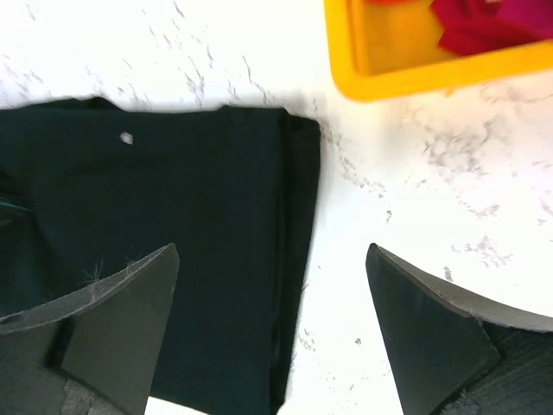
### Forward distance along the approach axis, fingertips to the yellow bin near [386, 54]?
It's 14 centimeters.

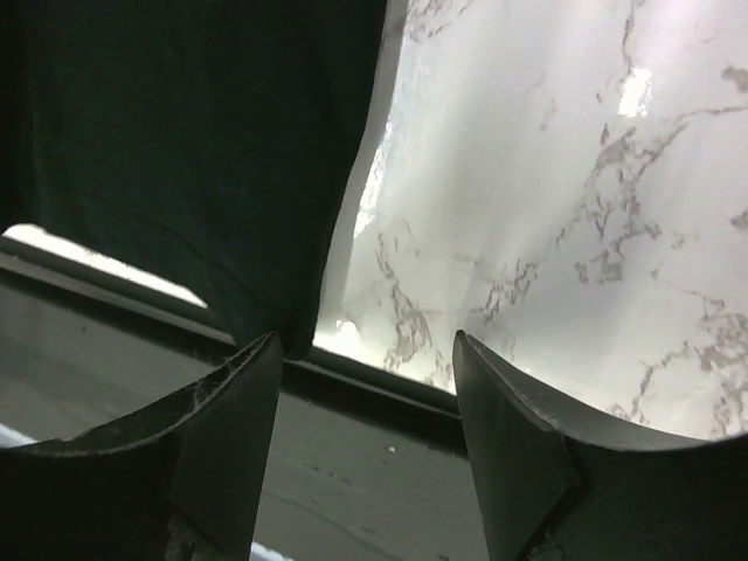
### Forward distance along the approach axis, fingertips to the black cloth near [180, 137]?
It's 5 centimeters.

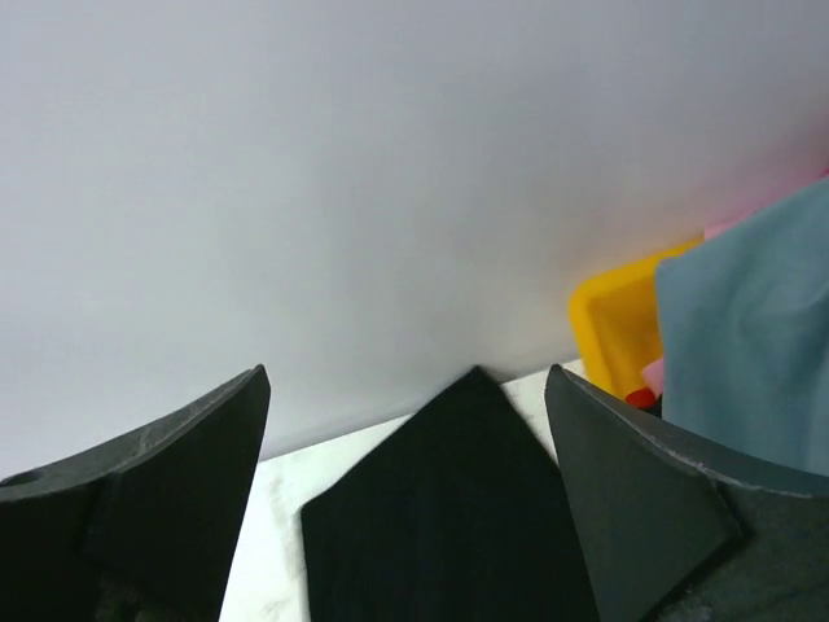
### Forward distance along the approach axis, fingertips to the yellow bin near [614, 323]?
It's 11 centimeters.

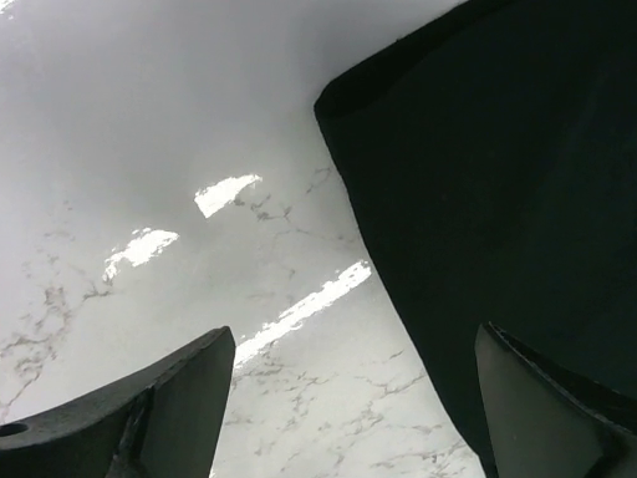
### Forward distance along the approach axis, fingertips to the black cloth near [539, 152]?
It's 8 centimeters.

